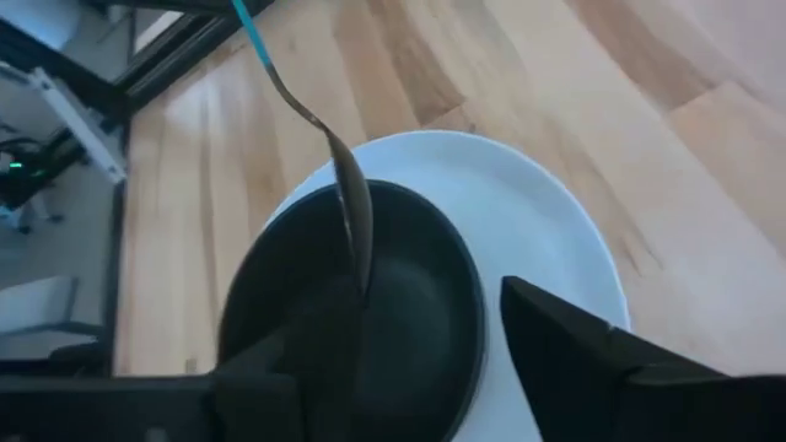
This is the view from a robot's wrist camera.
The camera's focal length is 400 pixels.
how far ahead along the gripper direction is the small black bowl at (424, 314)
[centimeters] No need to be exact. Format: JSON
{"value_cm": 11}
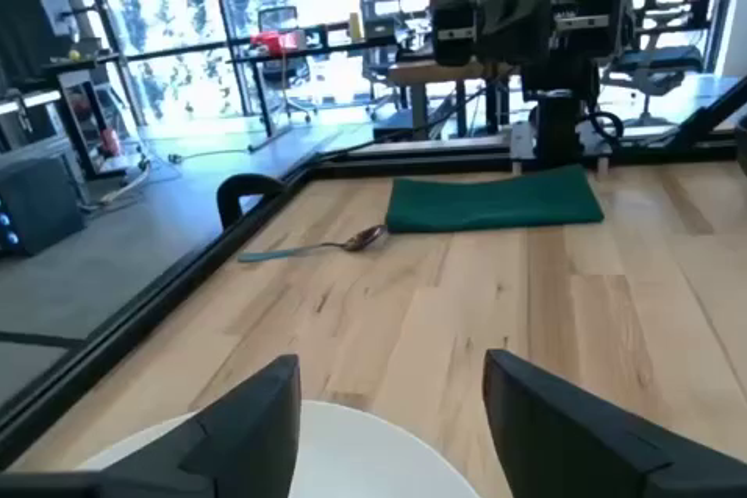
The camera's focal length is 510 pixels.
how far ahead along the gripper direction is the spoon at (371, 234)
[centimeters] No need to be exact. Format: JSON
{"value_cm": 44}
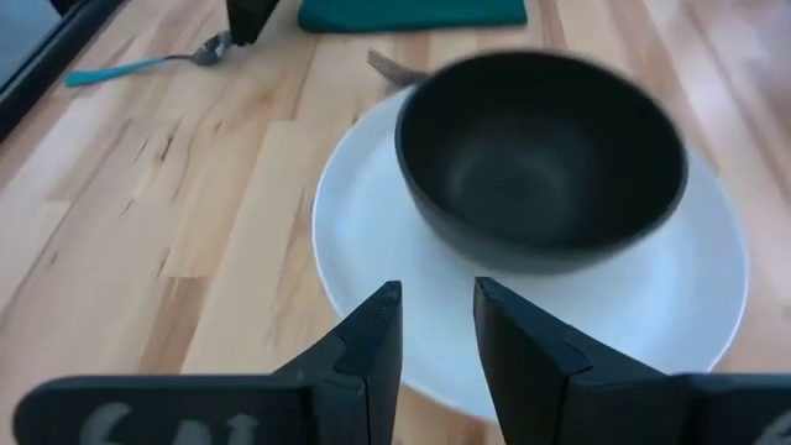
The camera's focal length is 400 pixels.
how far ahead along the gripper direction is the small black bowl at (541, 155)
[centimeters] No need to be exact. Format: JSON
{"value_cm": 18}
